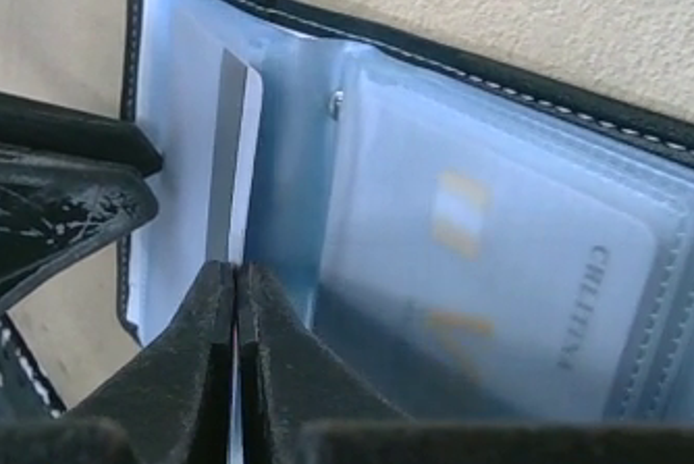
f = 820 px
What direction, left or right, puts the gripper in line with the card holder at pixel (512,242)?
1. left 2. right
2. right
